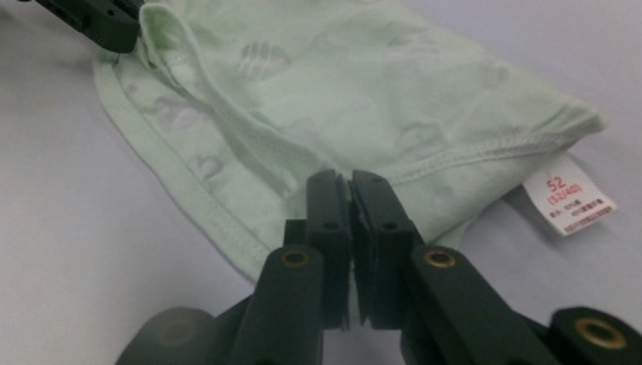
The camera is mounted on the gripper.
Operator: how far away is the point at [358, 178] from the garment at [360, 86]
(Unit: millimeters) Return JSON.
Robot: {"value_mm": 53}
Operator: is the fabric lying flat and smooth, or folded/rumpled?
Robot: folded and rumpled
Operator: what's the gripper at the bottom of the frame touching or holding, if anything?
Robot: looks like the pale green fabric's edge
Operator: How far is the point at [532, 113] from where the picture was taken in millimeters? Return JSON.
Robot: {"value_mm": 97}
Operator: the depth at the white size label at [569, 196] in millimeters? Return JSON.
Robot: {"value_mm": 124}
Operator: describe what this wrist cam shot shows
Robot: A black gripper reaches over a pale green piece of fabric with a white tag on a light surface, with part of another black device at the top left.
